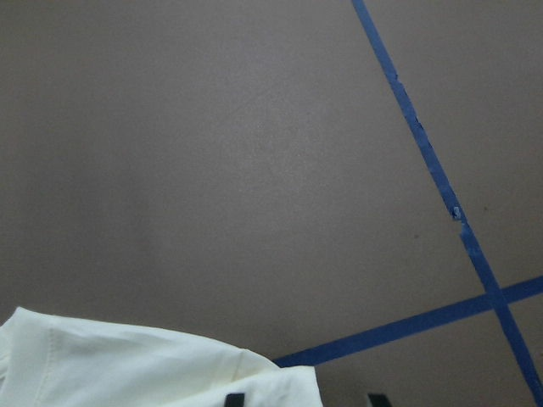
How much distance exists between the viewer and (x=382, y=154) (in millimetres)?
283

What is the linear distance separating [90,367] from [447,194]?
0.25 metres

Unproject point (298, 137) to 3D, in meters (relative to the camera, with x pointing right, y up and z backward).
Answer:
(0.019, 0.047, -0.286)

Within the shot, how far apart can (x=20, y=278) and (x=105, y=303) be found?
5.7 centimetres

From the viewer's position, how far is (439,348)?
0.777 ft

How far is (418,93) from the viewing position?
0.996ft

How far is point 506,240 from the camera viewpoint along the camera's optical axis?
10.34 inches

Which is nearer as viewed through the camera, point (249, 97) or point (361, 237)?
point (361, 237)

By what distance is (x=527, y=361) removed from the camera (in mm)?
235

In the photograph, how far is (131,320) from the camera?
237mm

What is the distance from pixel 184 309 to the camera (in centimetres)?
24.0

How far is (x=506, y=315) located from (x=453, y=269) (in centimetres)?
4.1

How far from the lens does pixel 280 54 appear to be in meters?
0.31

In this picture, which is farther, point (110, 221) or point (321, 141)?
point (321, 141)

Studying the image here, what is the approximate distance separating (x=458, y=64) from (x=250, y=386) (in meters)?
0.28

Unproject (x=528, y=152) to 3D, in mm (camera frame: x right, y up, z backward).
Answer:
(188, 37, -288)

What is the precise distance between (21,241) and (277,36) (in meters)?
0.24

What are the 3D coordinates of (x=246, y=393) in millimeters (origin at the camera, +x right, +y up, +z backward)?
(-14, -101, -207)

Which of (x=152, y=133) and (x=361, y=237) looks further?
(x=152, y=133)

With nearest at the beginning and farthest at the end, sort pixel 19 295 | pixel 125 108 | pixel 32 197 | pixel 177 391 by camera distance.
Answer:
pixel 177 391 → pixel 19 295 → pixel 32 197 → pixel 125 108

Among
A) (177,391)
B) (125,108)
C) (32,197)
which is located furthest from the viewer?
(125,108)

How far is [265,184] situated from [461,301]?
0.481ft

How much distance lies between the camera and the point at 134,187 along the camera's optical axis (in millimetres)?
267
